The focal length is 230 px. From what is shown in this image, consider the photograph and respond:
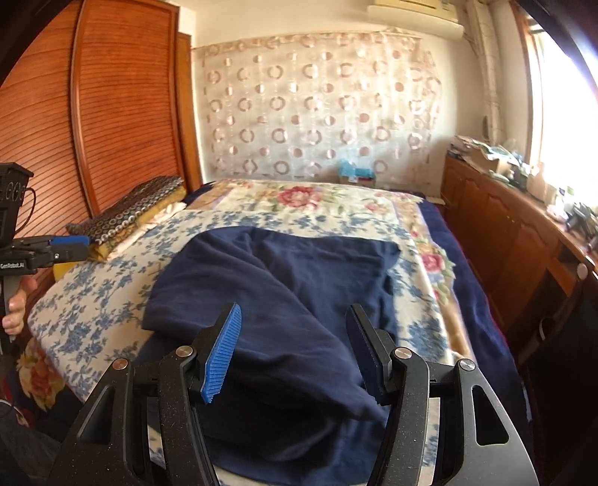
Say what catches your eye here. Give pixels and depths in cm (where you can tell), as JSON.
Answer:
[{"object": "small garment", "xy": [284, 299], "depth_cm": 22.9}, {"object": "bed", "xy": [93, 299]}]

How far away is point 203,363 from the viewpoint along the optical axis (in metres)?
0.065

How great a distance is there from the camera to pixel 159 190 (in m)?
0.481

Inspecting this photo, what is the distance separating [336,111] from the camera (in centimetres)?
174.6

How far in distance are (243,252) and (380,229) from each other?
0.853 feet

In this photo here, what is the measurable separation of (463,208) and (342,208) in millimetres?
1115

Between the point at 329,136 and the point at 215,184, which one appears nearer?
the point at 215,184

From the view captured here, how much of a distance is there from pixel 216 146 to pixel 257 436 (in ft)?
8.031

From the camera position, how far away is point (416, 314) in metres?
0.237

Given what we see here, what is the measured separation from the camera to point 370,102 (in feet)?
5.327

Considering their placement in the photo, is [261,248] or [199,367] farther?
[261,248]

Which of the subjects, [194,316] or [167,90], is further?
[167,90]

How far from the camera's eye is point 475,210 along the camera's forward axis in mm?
1247

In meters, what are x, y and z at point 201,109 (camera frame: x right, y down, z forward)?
(-0.934, -1.415, 1.918)

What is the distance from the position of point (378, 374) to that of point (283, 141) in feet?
7.173

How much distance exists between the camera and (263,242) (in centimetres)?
37.8

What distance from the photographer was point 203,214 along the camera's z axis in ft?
1.662

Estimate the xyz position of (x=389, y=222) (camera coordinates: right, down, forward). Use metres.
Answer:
(0.195, -0.051, 0.436)
